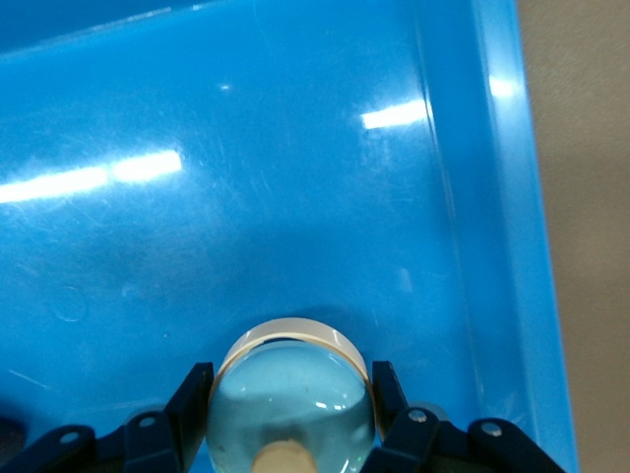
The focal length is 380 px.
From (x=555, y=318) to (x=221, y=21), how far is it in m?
0.17

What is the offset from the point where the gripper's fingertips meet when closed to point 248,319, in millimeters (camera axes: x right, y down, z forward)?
(-20, -23, 6)

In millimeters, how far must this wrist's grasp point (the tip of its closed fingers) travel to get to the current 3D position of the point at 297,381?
41

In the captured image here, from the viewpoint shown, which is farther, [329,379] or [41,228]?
[41,228]

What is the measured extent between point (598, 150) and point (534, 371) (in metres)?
0.09

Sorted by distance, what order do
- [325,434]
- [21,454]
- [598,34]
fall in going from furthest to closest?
1. [598,34]
2. [325,434]
3. [21,454]

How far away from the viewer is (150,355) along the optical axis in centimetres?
17.4

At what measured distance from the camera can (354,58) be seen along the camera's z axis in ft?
0.50

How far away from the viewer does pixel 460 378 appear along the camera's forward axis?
0.552 ft

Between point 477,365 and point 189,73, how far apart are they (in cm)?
17.3

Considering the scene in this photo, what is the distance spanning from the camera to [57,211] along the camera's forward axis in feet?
0.54

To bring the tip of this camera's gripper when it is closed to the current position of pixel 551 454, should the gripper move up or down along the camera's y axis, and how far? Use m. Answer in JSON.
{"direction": "down", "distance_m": 0.022}

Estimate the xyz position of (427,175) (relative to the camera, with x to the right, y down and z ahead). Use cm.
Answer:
(4.5, -2.6, 15.6)

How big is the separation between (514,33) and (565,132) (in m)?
0.06

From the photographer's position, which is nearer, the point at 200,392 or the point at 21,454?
the point at 21,454

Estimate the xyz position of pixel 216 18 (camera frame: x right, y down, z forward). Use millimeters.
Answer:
(-40, -88, 151)

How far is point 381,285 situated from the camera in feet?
0.54

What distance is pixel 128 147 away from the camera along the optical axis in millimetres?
160

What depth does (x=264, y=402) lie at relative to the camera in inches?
4.82

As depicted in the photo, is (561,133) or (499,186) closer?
(499,186)

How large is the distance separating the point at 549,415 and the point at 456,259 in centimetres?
6.6

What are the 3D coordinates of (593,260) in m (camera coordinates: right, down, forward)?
(0.118, 0.010, 0.161)

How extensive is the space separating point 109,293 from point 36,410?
0.235 feet

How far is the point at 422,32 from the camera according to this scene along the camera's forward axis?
0.481 feet

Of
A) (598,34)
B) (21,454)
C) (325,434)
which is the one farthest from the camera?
(598,34)

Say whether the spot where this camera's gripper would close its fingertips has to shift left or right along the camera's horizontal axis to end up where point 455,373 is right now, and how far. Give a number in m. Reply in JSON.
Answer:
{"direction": "right", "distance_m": 0.072}

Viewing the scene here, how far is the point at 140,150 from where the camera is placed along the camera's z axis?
6.30 inches
